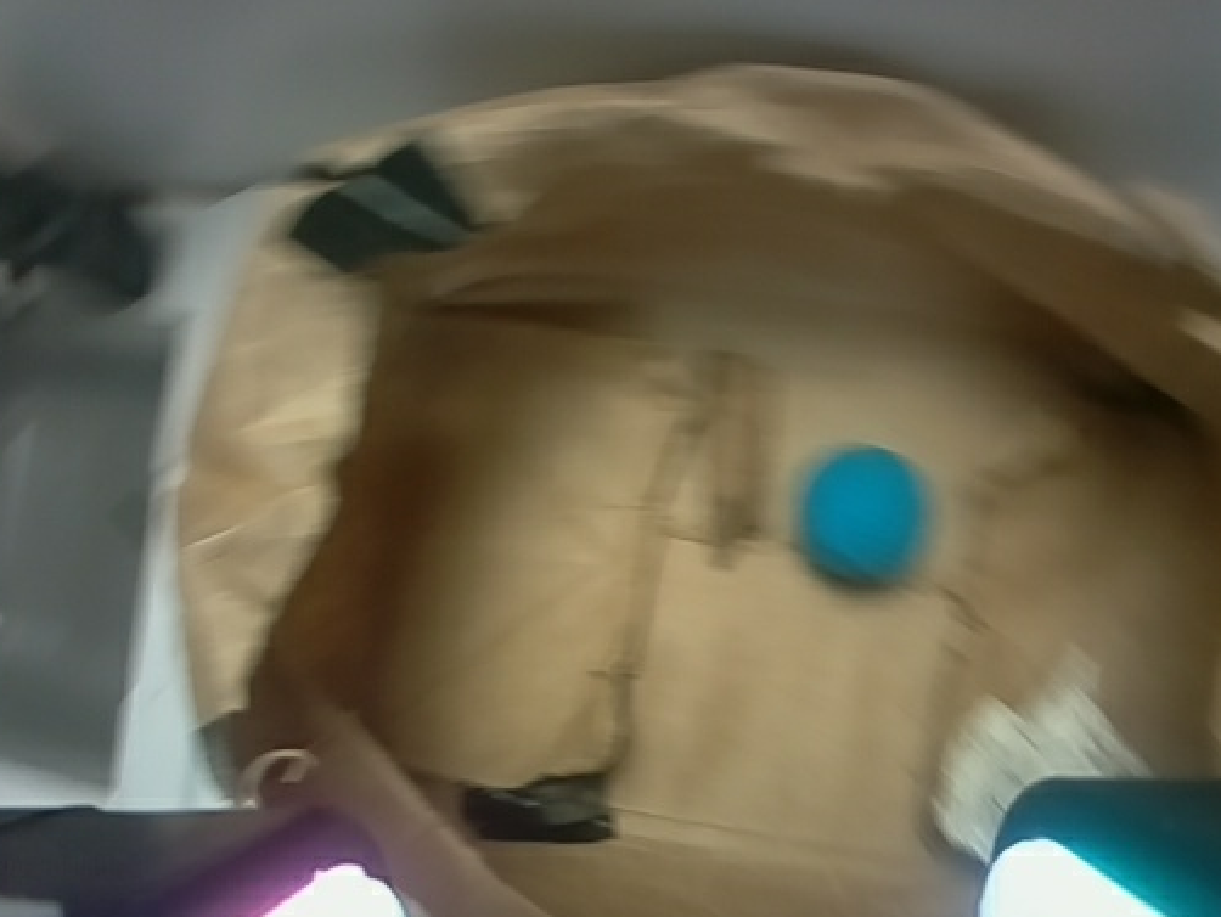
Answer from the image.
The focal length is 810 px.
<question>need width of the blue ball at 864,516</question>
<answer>The span of the blue ball at 864,516 from edge to edge is 3.8 cm.</answer>
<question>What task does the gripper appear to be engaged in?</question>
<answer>The gripper appears to be reaching into an open container, possibly to pick up or place an item.</answer>
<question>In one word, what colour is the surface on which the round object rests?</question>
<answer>Brown</answer>
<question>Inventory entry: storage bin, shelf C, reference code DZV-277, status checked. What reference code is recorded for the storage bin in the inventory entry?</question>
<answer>The recorded reference code is DZV-277.</answer>
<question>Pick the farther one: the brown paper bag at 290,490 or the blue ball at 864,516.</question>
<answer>Of the brown paper bag at 290,490 and the blue ball at 864,516, the more distant from the viewpoint is the blue ball.</answer>
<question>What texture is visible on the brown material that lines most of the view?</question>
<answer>The brown material appears creased and wrinkled, with visible fold lines.</answer>
